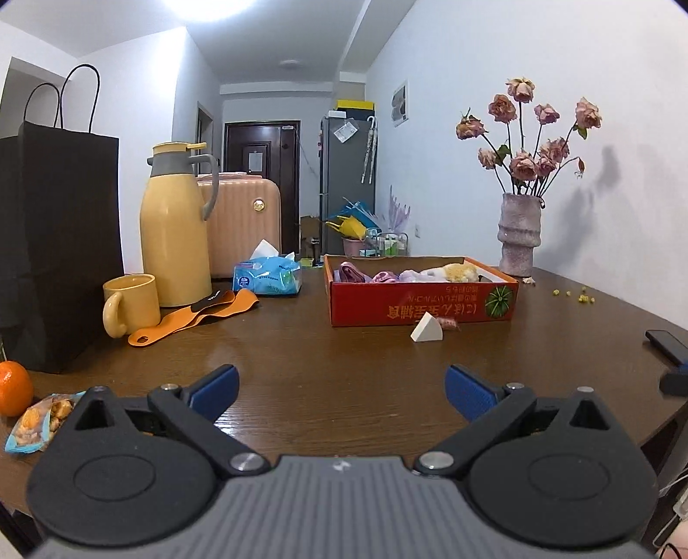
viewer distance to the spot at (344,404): 0.30 metres
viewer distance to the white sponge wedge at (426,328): 0.44 metres
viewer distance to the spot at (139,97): 2.21 metres
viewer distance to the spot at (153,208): 0.50 metres
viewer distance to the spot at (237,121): 4.35 metres
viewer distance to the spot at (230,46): 2.75 metres
